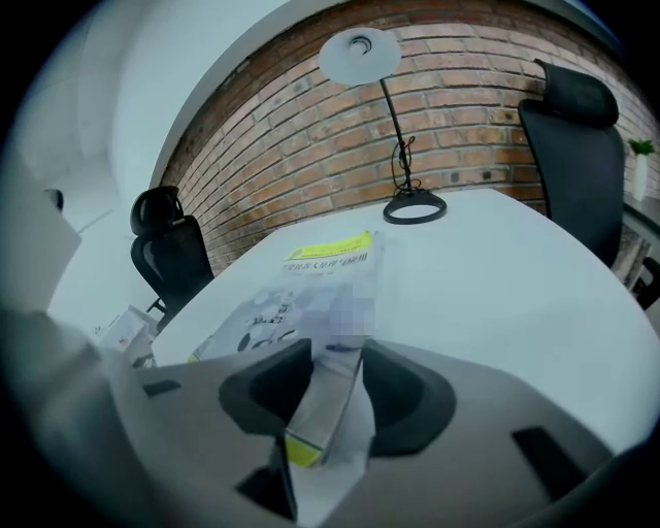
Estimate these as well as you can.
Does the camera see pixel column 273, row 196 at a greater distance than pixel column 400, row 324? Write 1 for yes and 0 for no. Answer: 1
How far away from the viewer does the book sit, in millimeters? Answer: 222 millimetres.
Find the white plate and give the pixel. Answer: Not visible.
